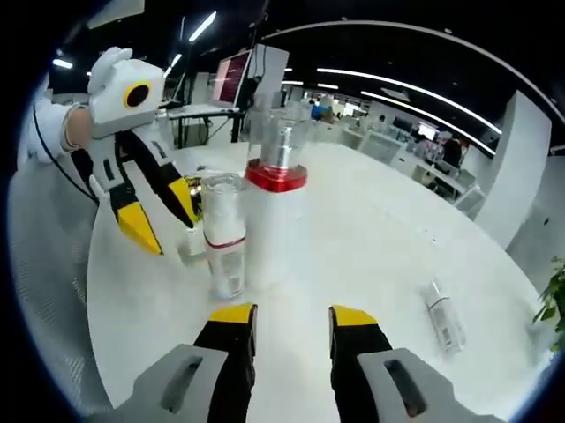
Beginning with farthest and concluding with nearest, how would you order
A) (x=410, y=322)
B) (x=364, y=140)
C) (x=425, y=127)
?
(x=425, y=127), (x=364, y=140), (x=410, y=322)

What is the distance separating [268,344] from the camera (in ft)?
0.468

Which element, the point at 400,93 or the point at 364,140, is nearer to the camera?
the point at 364,140

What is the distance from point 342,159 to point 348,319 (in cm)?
73.2

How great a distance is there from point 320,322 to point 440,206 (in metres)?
0.745

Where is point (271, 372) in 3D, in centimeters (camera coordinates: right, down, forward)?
(-1.8, 12.9, 12.0)

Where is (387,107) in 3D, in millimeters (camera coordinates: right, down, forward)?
(2693, -3217, 4091)

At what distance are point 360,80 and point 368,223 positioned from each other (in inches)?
224.37

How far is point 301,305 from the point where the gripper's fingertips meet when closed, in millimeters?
66

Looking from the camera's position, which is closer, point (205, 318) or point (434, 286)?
point (205, 318)

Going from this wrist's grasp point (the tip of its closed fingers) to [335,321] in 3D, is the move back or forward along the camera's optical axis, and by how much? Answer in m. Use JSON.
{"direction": "back", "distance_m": 0.044}

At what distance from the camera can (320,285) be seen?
212mm

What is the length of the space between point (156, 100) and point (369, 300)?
1.056ft

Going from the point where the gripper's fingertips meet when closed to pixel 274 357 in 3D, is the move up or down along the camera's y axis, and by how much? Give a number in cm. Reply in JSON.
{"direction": "down", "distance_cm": 6.5}

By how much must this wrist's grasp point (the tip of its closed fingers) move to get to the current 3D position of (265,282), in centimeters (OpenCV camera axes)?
(-3.8, 0.6, 5.0)

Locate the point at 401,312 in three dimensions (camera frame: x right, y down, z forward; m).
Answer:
(0.139, 0.118, 0.190)

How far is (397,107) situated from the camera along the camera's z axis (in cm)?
401.9

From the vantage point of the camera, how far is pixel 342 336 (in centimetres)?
7.1

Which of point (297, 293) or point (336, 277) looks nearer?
point (297, 293)

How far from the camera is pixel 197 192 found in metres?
0.317

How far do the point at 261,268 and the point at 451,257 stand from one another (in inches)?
16.81

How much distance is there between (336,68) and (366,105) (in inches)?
54.89

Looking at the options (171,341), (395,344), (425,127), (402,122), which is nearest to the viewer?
(171,341)

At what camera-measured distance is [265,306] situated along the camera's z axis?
17.6 cm

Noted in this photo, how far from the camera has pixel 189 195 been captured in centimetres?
15.9

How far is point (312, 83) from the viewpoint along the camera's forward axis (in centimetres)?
439.0

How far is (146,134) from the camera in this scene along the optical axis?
0.439 ft
